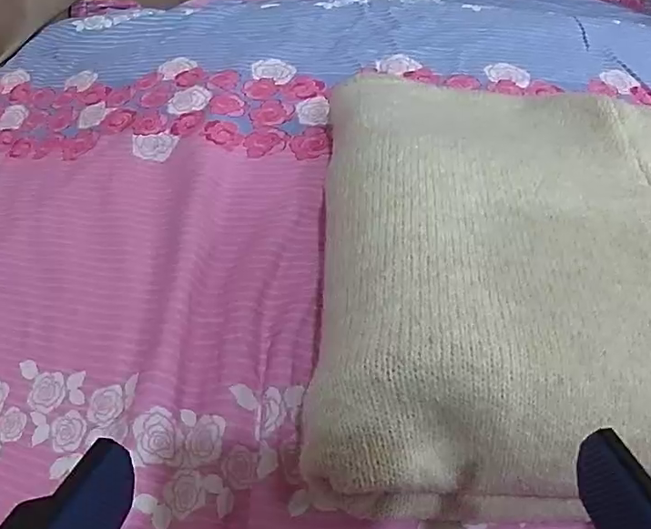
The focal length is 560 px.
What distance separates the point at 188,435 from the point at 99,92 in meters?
0.34

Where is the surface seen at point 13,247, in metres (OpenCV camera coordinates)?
(-0.214, -0.013, 0.341)

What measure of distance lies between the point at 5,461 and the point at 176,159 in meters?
0.23

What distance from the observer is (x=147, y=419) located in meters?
0.26

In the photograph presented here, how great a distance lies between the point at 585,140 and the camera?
0.28 meters

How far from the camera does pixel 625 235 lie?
221 mm

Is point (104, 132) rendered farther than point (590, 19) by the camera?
No

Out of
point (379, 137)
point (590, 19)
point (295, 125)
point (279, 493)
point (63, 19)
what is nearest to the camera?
point (279, 493)

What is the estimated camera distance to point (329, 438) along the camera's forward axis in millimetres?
184

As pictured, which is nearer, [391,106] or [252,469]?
[252,469]

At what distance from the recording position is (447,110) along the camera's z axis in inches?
12.15

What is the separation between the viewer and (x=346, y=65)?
0.44 metres

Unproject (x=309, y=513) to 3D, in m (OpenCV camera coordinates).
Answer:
(-0.008, 0.106, 0.221)

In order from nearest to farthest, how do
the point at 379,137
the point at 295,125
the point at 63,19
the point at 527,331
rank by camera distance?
the point at 527,331 < the point at 379,137 < the point at 295,125 < the point at 63,19

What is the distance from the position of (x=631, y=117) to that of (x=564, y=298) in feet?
0.51

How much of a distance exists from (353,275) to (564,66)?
0.34 m

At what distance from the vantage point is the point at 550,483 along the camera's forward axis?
0.573ft

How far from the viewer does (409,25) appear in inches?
18.84

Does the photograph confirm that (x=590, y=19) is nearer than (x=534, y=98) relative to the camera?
No

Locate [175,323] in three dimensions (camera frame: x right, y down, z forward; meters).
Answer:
(-0.080, 0.031, 0.290)

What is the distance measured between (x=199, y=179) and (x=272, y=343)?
13.9 cm

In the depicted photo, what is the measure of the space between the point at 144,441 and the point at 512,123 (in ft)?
0.84

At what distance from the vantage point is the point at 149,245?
1.078ft
